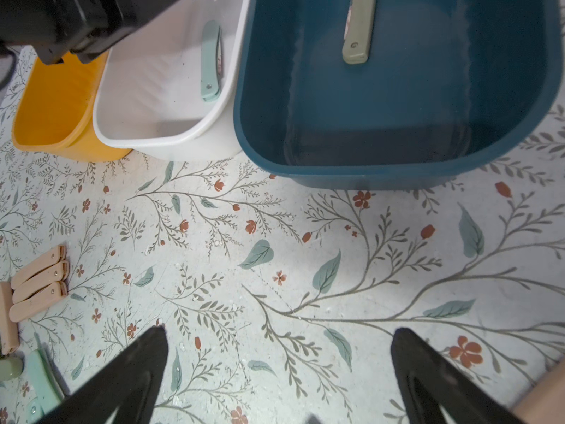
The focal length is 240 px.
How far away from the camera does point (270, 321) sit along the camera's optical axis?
191mm

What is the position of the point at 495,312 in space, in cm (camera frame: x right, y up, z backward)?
(12.6, -5.6, -14.3)

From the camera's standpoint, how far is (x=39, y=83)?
1.012 ft

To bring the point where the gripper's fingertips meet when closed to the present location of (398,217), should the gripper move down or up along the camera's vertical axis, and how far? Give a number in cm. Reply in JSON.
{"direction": "up", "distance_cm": 4.5}

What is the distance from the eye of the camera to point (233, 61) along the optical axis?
0.17 metres

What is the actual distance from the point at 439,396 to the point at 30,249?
493 millimetres

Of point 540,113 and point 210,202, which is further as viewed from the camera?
point 210,202

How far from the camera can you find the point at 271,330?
190 millimetres

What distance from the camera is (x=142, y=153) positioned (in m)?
0.29

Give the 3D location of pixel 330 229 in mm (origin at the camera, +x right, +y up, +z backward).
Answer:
(38, -12, -188)

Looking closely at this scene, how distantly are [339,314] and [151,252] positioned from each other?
19.9 centimetres

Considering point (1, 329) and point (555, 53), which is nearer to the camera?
point (555, 53)

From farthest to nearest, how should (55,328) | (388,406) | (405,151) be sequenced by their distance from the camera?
(55,328) → (405,151) → (388,406)

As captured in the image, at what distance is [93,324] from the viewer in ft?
0.86

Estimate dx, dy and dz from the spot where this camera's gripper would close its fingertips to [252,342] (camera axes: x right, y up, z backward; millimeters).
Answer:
(-23, -49, -97)

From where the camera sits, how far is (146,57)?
0.27 meters

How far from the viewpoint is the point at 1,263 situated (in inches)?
14.19

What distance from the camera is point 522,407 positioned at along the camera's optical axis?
5.02 inches

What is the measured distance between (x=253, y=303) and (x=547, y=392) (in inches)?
6.93

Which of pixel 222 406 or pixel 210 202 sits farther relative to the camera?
pixel 210 202

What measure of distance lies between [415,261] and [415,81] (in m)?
0.13

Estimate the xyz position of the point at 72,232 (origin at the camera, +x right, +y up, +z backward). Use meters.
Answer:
(-0.279, -0.025, -0.312)

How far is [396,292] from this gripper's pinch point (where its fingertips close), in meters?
0.10

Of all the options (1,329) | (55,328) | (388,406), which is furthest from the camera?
(1,329)

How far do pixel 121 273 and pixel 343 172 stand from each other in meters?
0.27

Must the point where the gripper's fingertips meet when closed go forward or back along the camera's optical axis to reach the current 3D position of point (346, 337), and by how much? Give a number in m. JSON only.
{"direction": "forward", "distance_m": 0.073}

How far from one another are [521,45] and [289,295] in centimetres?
19.5
